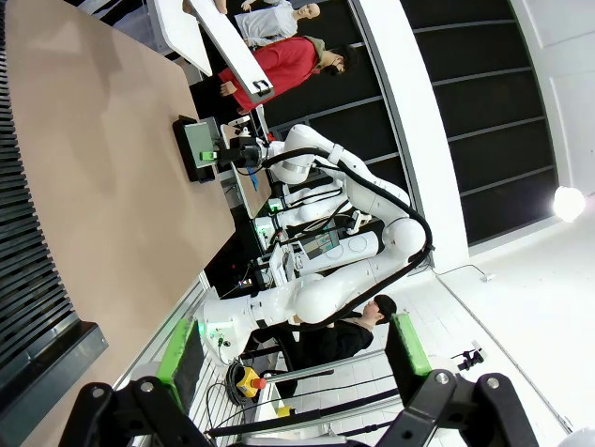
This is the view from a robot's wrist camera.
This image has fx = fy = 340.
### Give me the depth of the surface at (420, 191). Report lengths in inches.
I'd estimate 180.4in.

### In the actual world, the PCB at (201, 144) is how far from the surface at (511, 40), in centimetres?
Straight line: 563.2cm.

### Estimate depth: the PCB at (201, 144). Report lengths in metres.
It's roughly 0.945m from the lens.

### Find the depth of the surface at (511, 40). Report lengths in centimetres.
The camera is 415.2cm from the surface at (511, 40).

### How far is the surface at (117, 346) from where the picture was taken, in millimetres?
The depth is 386mm.

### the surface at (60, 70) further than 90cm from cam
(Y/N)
N

